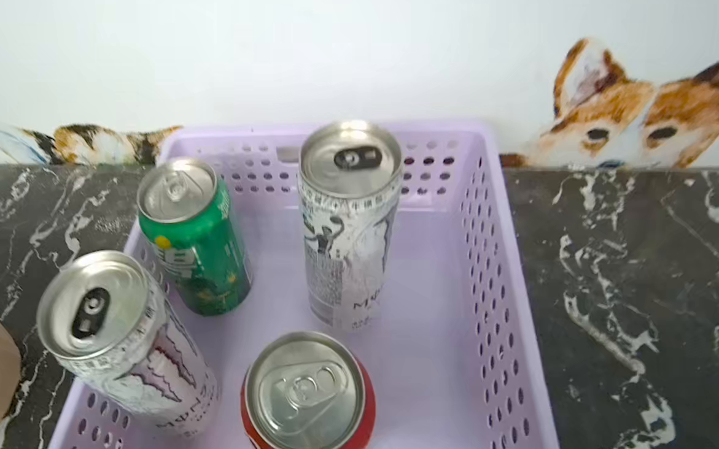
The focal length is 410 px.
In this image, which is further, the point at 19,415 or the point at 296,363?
the point at 19,415

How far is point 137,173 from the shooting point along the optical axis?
0.431 m

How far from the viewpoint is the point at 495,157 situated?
0.321m

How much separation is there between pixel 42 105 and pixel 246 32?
10.61 inches

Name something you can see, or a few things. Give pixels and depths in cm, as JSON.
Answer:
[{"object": "red can", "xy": [306, 402], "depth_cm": 18.2}]

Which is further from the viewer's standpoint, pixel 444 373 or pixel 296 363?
pixel 444 373

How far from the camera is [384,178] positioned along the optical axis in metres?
0.225

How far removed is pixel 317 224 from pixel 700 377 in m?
0.270

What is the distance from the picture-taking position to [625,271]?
0.370 m

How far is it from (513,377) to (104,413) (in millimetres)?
247

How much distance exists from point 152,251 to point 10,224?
0.251m

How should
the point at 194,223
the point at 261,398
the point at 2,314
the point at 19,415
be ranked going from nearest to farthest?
the point at 261,398 → the point at 194,223 → the point at 19,415 → the point at 2,314

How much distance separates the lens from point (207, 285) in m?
0.287

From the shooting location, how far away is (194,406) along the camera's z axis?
0.786 ft

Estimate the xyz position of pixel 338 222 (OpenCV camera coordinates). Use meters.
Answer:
(-0.013, -0.001, 0.224)

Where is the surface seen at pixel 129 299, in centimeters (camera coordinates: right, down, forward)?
(-10.8, 3.2, 17.3)

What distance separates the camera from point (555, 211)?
1.325 ft

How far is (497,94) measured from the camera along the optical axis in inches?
16.13
